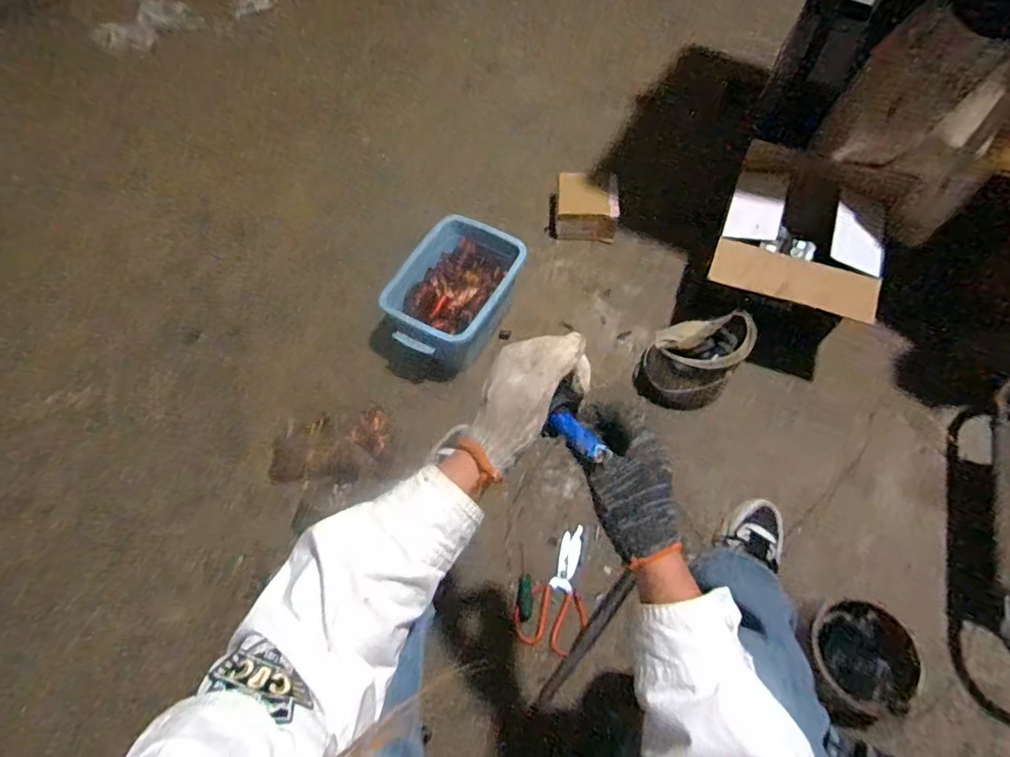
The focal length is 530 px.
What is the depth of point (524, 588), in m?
0.886
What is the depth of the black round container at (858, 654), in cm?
78.0
